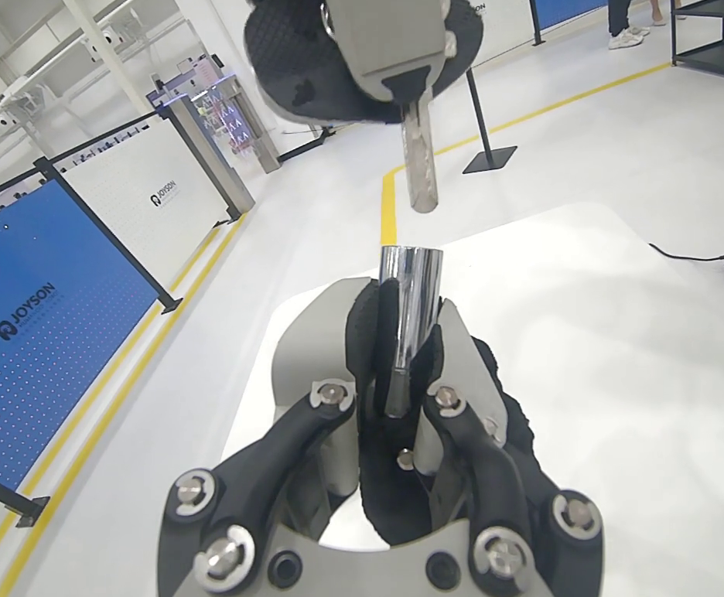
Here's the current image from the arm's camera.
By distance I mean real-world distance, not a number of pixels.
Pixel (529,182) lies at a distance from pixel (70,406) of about 2.76 m.
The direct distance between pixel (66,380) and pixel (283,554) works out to 2.51 m.
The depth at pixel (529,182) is 2.01 m.
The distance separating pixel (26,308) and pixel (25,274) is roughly 0.18 m.
